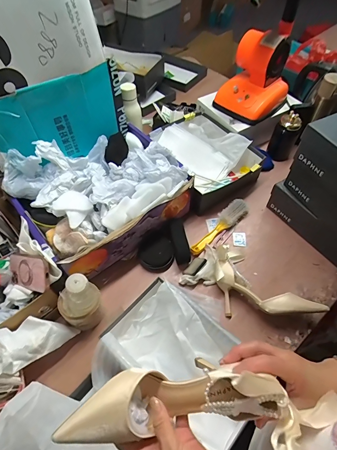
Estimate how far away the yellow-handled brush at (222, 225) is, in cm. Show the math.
Edge pixels: (190, 252), (245, 202)
Physical span across the line of sight ≈ 21.0 cm
Apparent span = √((245 - 190)² + (252 - 202)²) = 74 px
Focal length ≈ 280 px
Distance = focal length · physical span / apparent span = 280 · 21.0 / 74 = 79.5 cm
